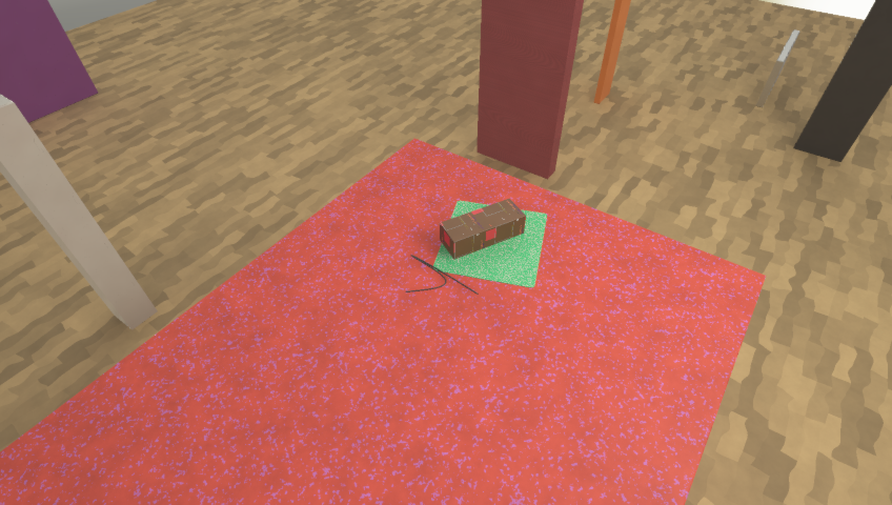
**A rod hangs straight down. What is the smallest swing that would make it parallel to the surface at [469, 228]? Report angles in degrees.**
~89 degrees

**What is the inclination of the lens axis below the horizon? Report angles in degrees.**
~46 degrees

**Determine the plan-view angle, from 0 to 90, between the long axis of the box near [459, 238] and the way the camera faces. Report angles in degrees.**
~64 degrees

